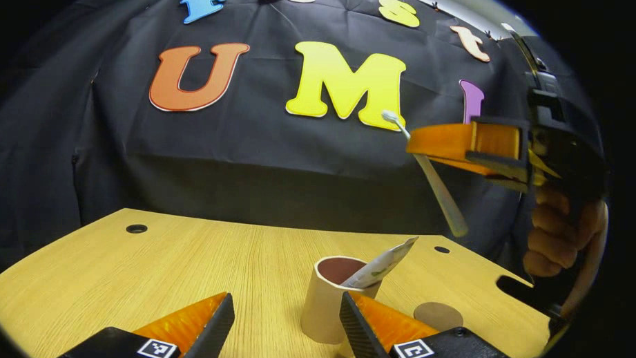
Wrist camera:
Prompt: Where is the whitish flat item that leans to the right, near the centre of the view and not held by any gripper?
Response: In the beige cup

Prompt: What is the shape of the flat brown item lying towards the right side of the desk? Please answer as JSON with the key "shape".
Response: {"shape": "round"}

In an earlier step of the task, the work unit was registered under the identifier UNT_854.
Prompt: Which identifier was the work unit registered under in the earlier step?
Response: The work unit was registered under the identifier UNT_854.

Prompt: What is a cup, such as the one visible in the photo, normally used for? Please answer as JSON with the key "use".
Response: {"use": "holding drinks"}

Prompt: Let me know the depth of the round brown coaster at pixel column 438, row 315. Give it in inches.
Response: 9.6 inches

